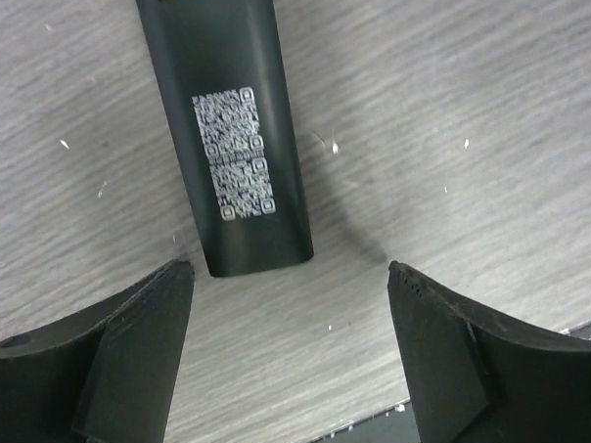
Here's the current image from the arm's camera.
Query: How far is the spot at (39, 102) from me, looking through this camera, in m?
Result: 0.128 metres
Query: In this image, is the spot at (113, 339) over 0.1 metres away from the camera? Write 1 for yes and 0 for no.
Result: 0
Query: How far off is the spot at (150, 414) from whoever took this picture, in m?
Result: 0.105 metres
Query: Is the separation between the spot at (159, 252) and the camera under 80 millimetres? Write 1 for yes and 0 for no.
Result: 0
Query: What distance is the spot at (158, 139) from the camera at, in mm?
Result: 135 millimetres
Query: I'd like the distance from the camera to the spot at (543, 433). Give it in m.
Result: 0.062 metres
